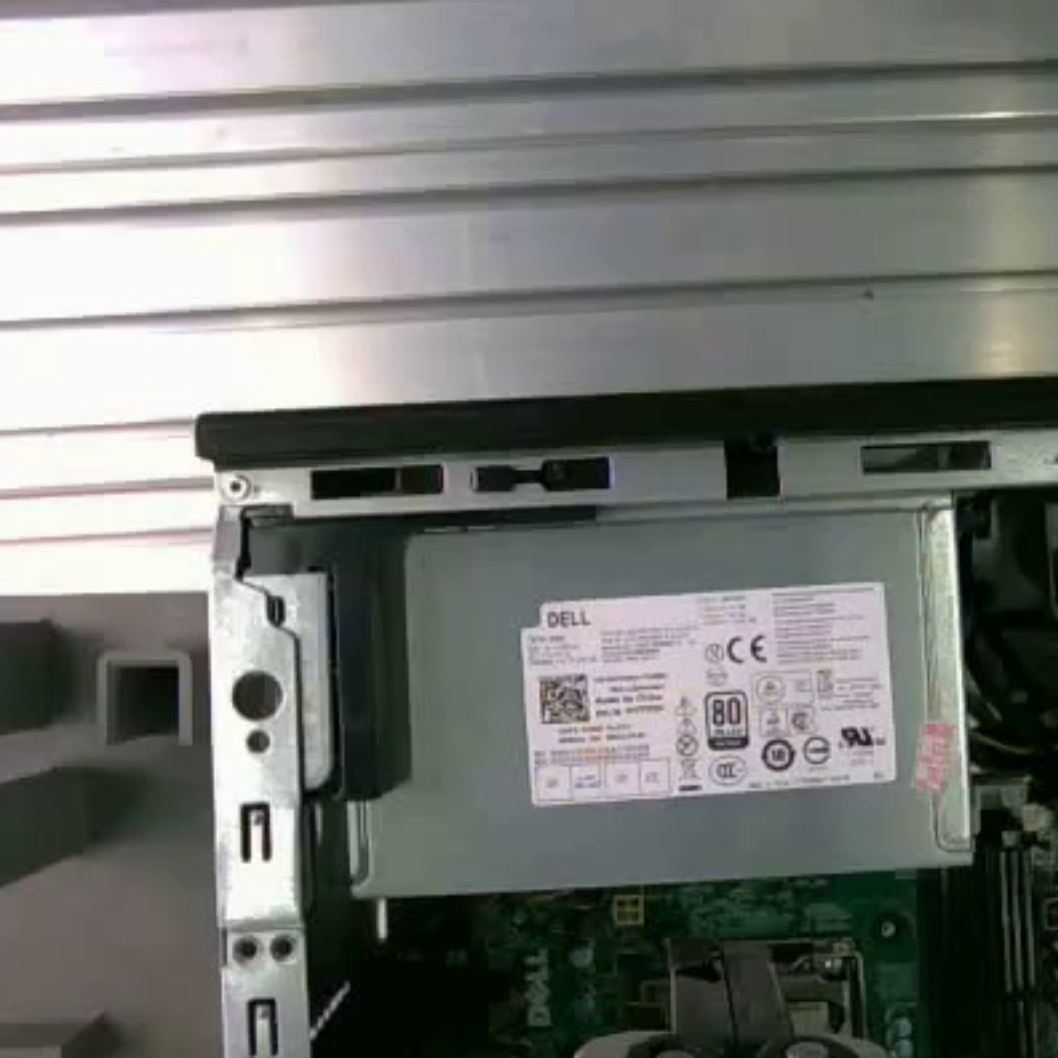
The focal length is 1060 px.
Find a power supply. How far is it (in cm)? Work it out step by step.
Pixel: (661, 698)
Opposite edges: (408, 710), (958, 681)
Apparent span = sqrt((958 - 408)^2 + (710 - 681)^2) = 551 px
Real span: about 11.6 cm
Distance = focal length * real span / apparent span = 1060 * 11.6 / 551 = 22.3 cm
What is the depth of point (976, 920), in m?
0.358
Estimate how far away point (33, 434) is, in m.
0.379
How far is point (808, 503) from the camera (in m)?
0.222
